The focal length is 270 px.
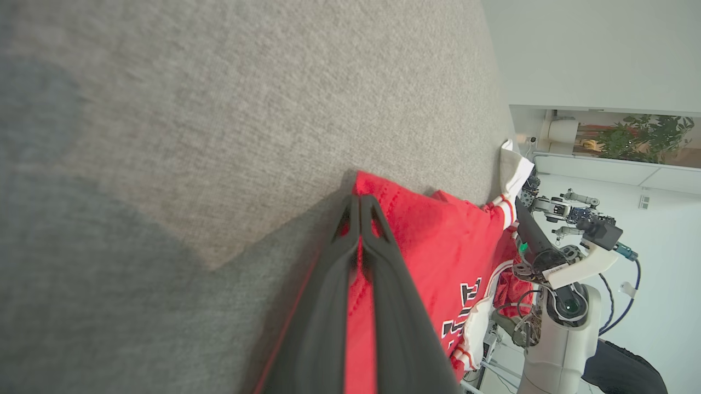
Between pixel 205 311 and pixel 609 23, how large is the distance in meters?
0.69

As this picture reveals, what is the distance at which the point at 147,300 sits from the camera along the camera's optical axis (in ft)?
0.20

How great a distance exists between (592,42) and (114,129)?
0.72 metres

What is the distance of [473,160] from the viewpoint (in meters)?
0.23

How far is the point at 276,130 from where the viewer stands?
0.262 feet

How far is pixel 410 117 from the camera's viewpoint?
0.14 meters

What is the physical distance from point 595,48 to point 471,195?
1.726 feet

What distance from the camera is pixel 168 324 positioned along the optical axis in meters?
0.07

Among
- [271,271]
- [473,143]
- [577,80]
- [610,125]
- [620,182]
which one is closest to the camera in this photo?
[271,271]

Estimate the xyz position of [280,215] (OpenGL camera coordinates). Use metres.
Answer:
(-0.022, -0.009, -0.086)

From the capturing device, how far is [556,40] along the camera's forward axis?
51.1cm

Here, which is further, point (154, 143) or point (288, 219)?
point (288, 219)

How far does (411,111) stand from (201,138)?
0.337 ft

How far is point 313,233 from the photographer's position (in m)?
0.10

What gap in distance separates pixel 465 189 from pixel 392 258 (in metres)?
0.17

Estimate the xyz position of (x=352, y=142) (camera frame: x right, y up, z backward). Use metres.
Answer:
(0.001, 0.019, -0.106)

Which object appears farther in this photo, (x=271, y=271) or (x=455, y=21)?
(x=455, y=21)

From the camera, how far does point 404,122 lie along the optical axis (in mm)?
133

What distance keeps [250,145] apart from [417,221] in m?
0.10

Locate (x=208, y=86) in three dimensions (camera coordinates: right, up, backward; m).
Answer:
(-0.034, 0.025, -0.064)

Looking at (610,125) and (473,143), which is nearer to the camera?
(473,143)

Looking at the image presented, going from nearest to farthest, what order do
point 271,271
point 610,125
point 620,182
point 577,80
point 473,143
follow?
point 271,271
point 473,143
point 577,80
point 620,182
point 610,125

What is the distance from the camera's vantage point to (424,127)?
0.492 feet
